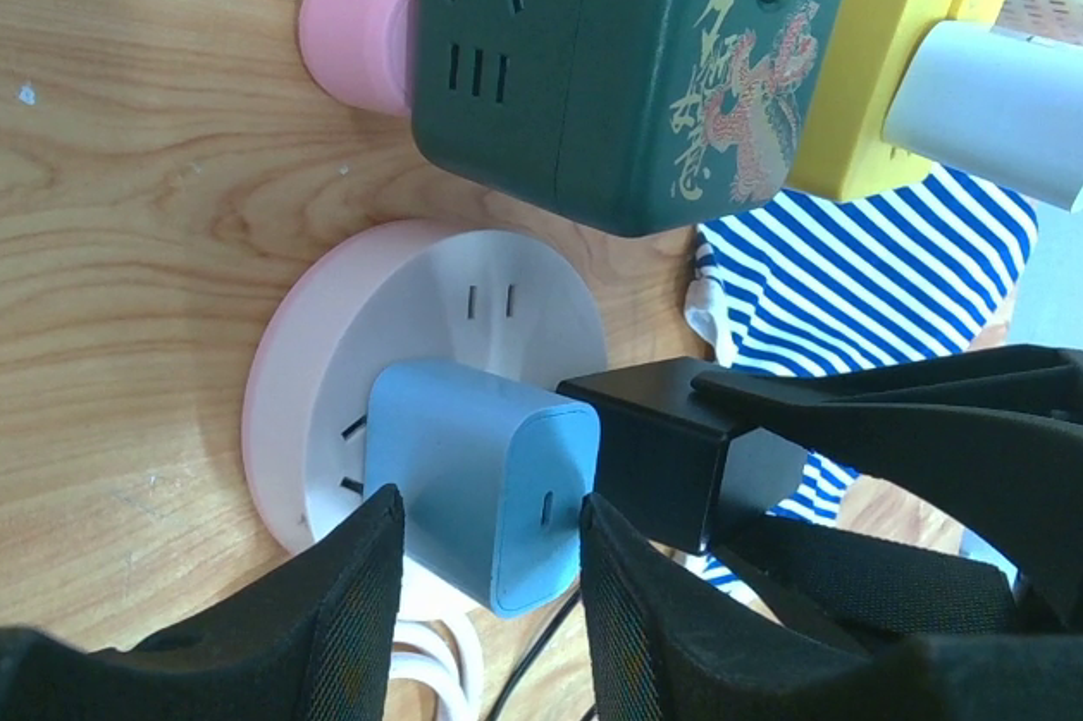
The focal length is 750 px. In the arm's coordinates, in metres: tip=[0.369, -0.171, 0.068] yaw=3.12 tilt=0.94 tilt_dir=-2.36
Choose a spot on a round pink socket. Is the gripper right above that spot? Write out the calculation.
Round pink socket: at (372, 16)
Going straight down, the gripper lands at: (486, 494)
Error right in the picture ≈ -0.007 m
Error up in the picture ≈ 0.091 m
Picture right, in the arm's axes = (cos(yaw), sin(yaw)) = (cos(3.12), sin(3.12)) = (-1.000, 0.022)
Picture up, in the arm's axes = (-sin(yaw), cos(yaw)) = (-0.022, -1.000)
Move = error right * picture right + error up * picture up = -0.007 * (-1.000, 0.022) + 0.091 * (-0.022, -1.000) = (0.005, -0.091) m
Target = tip + move = (0.369, -0.171) + (0.005, -0.091) = (0.374, -0.262) m
Distance to move = sqrt(0.005^2 + (-0.091)^2) = 0.091 m
Lined up (within 0.02 m)? 0.091 >= 0.02, so no
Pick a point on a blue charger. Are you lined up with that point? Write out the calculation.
Blue charger: at (484, 444)
Going straight down, the gripper lands at: (486, 494)
Error right in the picture ≈ -0.007 m
Error up in the picture ≈ 0.014 m
Picture right, in the arm's axes = (cos(yaw), sin(yaw)) = (cos(3.12), sin(3.12)) = (-1.000, 0.022)
Picture up, in the arm's axes = (-sin(yaw), cos(yaw)) = (-0.022, -1.000)
Move = error right * picture right + error up * picture up = -0.007 * (-1.000, 0.022) + 0.014 * (-0.022, -1.000) = (0.007, -0.014) m
Target = tip + move = (0.369, -0.171) + (0.007, -0.014) = (0.376, -0.185) m
Distance to move = sqrt(0.007^2 + (-0.014)^2) = 0.016 m
Lined up (within 0.02 m)? 0.016 < 0.02, so yes
